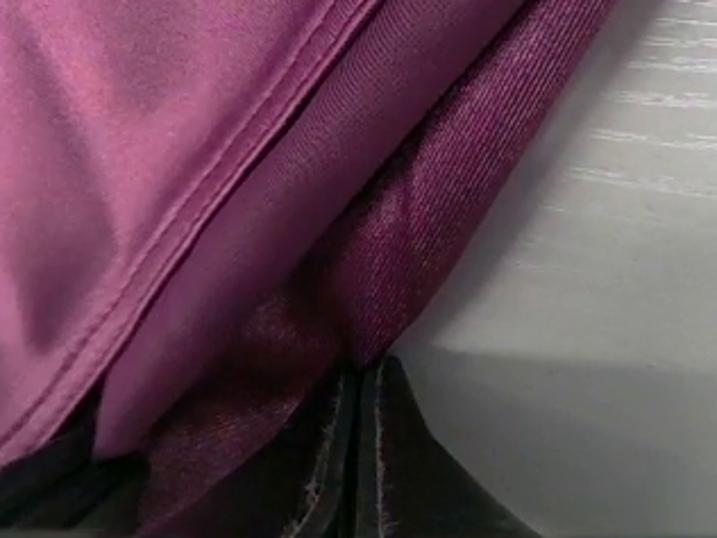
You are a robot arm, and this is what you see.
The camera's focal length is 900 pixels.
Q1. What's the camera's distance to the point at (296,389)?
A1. 5.9 inches

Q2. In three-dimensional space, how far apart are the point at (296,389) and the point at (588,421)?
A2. 1.9 inches

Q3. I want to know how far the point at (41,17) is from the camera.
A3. 5.9 inches

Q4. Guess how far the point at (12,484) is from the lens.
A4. 5.6 inches

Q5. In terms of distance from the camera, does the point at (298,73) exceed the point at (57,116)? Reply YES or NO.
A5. NO

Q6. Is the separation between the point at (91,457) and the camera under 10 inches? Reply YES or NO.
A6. YES

